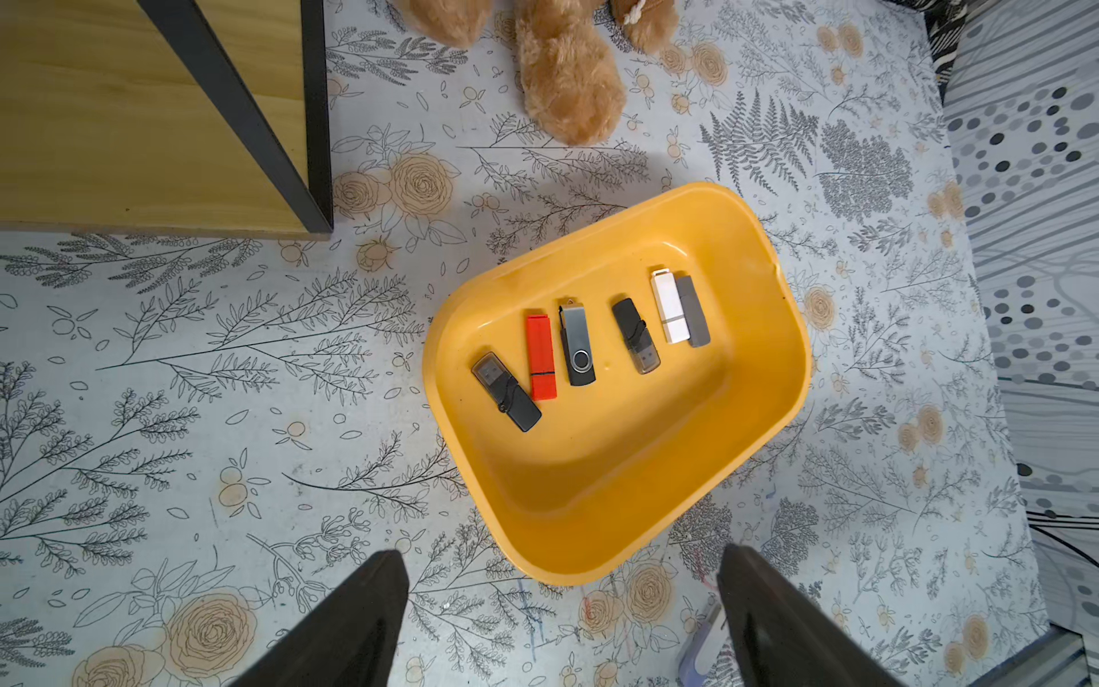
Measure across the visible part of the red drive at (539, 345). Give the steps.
Real span ~ 5.5 cm
Opposite edges: (538, 315), (543, 399)
Apparent span = sqrt((543 - 538)**2 + (399 - 315)**2) = 84 px
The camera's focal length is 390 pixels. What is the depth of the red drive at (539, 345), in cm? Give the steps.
Distance from the camera = focal length * real span / apparent span = 390 * 5.5 / 84 = 25.5 cm
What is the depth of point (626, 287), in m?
0.30
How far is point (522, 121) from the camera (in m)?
0.29
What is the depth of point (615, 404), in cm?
29.1
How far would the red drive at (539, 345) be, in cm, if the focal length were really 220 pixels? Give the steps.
Distance from the camera = focal length * real span / apparent span = 220 * 5.5 / 84 = 14.4 cm
